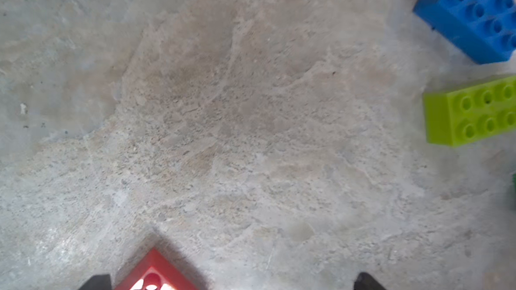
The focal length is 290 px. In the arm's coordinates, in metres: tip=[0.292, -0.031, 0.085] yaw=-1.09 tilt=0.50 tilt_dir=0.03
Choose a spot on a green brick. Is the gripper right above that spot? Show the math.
Green brick: pixel (472, 112)
Going straight down, the gripper lands at: (202, 209)
Gap right in the picture ≈ 0.162 m
Gap up in the picture ≈ 0.051 m
Picture right, in the arm's axes = (cos(yaw), sin(yaw)) = (cos(-1.09), sin(-1.09)) = (0.462, -0.887)
Picture up, in the arm's axes = (-sin(yaw), cos(yaw)) = (0.887, 0.462)
Move = gap right × picture right + gap up × picture up = 0.162 × (0.462, -0.887) + 0.051 × (0.887, 0.462) = (0.120, -0.120) m
Goal = tip + move = (0.292, -0.031) + (0.120, -0.120) = (0.412, -0.151) m
Length of the move = √(0.120² + (-0.120)²) = 0.170 m
Lined up (within 0.02 m)? 0.170 ≥ 0.02, so no
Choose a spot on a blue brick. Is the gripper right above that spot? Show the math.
Blue brick: pixel (466, 8)
Going straight down, the gripper lands at: (202, 209)
Gap right in the picture ≈ 0.155 m
Gap up in the picture ≈ 0.109 m
Picture right, in the arm's axes = (cos(yaw), sin(yaw)) = (cos(-1.09), sin(-1.09)) = (0.462, -0.887)
Picture up, in the arm's axes = (-sin(yaw), cos(yaw)) = (0.887, 0.462)
Move = gap right × picture right + gap up × picture up = 0.155 × (0.462, -0.887) + 0.109 × (0.887, 0.462) = (0.168, -0.087) m
Goal = tip + move = (0.292, -0.031) + (0.168, -0.087) = (0.460, -0.118) m
Length of the move = √(0.168² + (-0.087)²) = 0.189 m
Lined up (within 0.02 m)? 0.189 ≥ 0.02, so no
